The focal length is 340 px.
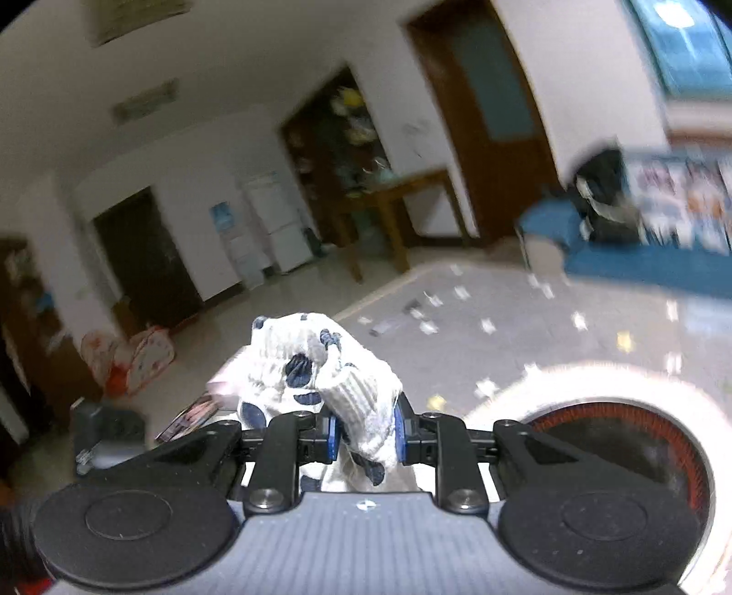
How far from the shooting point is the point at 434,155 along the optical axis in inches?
102.39

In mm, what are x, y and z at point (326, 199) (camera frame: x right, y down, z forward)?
(-504, -1532, 4253)

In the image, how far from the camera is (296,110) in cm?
377.6

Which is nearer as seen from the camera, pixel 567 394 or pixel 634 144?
pixel 567 394

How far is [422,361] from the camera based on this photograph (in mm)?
452

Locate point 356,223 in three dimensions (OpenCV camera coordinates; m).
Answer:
(-0.107, -1.124, 4.015)

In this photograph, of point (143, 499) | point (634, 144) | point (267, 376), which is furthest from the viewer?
point (634, 144)

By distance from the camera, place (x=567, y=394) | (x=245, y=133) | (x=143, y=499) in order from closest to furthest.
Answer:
1. (x=143, y=499)
2. (x=567, y=394)
3. (x=245, y=133)

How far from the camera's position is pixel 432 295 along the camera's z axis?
0.625m

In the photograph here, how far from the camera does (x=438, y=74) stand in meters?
2.116

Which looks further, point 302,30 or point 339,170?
point 339,170

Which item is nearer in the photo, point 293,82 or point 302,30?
point 302,30

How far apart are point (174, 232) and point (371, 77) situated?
3095mm

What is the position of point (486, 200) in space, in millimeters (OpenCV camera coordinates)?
(988, -954, 2556)

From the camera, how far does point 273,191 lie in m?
4.260

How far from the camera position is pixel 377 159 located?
9.648ft

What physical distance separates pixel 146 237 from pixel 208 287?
1126 mm

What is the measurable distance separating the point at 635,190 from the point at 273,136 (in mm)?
4527

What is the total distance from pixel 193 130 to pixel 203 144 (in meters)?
0.281

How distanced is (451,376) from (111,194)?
4.865 metres

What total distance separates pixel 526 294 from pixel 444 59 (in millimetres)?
2577

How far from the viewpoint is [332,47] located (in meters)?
2.684

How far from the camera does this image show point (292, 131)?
4071 mm
